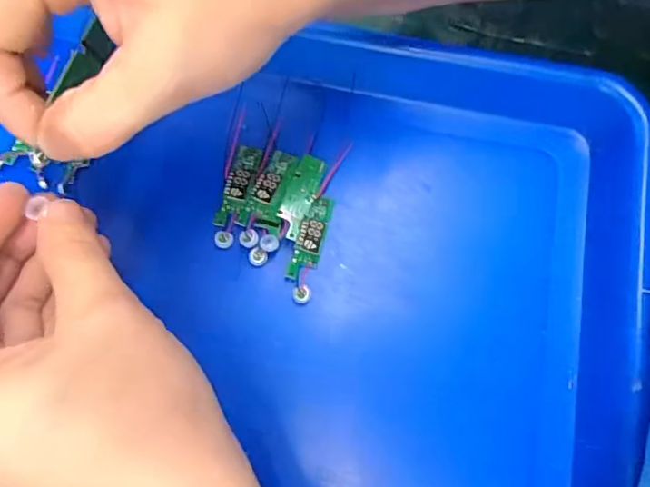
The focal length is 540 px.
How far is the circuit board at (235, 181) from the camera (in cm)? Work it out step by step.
Endpoints: (247, 146), (223, 227)
Actual span ≈ 4.0 cm
Apparent span = √((247 − 223)² + (227 − 146)²) = 84 px
Distance = focal length × actual span / apparent span = 540 × 4.0 / 84 = 25.7 cm
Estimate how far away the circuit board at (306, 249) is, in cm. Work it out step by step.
Endpoints: (323, 195), (296, 303)
Actual span ≈ 5.0 cm
Apparent span = √((323 − 296)² + (303 − 195)²) = 111 px
Distance = focal length × actual span / apparent span = 540 × 5.0 / 111 = 24.3 cm
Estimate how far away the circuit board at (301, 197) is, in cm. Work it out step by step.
Endpoints: (318, 158), (284, 237)
Actual span ≈ 4.0 cm
Apparent span = √((318 − 284)² + (237 − 158)²) = 86 px
Distance = focal length × actual span / apparent span = 540 × 4.0 / 86 = 25.1 cm
